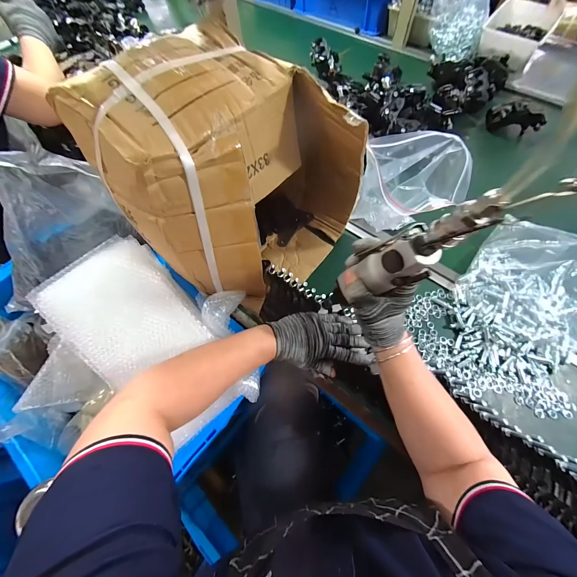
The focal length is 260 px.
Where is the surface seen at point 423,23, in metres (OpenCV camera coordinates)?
(0.393, -0.771, 0.751)

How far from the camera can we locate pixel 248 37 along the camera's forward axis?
3.714 ft

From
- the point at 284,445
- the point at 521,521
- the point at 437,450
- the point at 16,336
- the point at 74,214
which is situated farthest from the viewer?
the point at 16,336

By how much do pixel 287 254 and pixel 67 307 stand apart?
14.46 inches

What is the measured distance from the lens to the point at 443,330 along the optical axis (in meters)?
0.462

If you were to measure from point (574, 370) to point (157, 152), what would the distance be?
673 millimetres

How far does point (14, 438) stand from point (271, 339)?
1.395ft

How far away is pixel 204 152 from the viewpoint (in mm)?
270

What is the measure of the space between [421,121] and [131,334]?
2.524 ft

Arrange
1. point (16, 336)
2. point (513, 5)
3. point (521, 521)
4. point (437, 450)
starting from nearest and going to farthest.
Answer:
point (521, 521) < point (437, 450) < point (16, 336) < point (513, 5)

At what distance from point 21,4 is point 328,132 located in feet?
2.812

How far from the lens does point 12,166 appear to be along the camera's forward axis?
0.284m

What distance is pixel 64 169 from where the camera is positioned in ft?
1.009

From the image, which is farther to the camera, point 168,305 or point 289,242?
point 289,242

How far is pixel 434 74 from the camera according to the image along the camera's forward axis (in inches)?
27.78

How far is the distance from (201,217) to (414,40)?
37.56 inches

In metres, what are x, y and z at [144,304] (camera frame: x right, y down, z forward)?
(-0.219, 0.025, 0.394)

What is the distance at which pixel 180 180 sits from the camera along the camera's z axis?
27.5 cm

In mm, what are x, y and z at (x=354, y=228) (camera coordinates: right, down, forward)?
(138, -126, 545)

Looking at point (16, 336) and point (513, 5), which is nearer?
point (16, 336)

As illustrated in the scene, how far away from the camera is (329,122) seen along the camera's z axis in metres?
0.337

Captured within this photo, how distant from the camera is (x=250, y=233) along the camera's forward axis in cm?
35.1

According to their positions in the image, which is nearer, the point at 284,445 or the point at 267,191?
the point at 267,191
